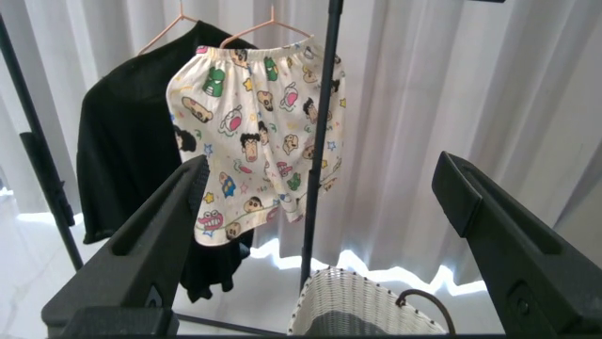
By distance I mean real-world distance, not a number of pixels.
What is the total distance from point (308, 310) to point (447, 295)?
32.44 inches

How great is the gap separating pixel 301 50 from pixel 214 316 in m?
1.02

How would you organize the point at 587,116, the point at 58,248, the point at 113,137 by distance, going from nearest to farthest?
the point at 113,137
the point at 587,116
the point at 58,248

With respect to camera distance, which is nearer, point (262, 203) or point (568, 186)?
point (262, 203)

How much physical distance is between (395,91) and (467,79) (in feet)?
0.70

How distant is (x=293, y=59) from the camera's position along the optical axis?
1.980 ft

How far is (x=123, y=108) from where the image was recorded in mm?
545

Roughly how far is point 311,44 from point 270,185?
1.017ft

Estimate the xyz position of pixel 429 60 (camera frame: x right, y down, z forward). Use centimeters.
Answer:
(40.0, -33.9, 93.5)

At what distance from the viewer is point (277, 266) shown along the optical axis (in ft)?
4.48

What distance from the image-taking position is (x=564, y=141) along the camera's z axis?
0.97m

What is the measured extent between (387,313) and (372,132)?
1.914ft

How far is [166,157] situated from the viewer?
61.8 cm

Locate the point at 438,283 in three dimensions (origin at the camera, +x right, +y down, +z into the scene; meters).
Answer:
(0.620, 0.507, 1.352)

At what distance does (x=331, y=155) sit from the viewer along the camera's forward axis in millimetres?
752

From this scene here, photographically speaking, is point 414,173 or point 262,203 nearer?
point 262,203

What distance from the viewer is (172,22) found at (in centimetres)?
101.9

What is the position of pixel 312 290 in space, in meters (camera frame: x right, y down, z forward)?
(0.034, 0.325, 0.823)

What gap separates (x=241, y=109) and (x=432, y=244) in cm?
106.4

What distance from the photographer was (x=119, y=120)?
549 mm

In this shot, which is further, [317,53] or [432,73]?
[432,73]

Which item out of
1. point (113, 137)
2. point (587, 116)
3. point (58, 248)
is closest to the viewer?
point (113, 137)

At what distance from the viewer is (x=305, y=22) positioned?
94.9 cm
